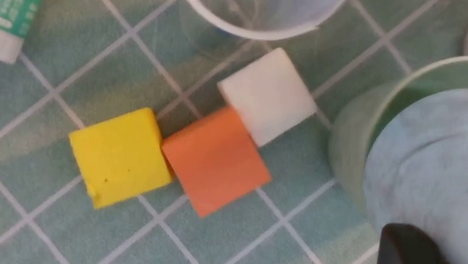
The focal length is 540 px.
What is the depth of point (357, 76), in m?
0.270
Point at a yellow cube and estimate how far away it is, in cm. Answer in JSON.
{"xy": [117, 151], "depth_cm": 22.5}
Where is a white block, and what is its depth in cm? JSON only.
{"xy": [268, 93], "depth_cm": 23.7}
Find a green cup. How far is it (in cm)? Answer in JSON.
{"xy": [358, 124], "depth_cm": 20.4}
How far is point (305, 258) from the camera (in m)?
0.270
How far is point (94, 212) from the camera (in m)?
0.262
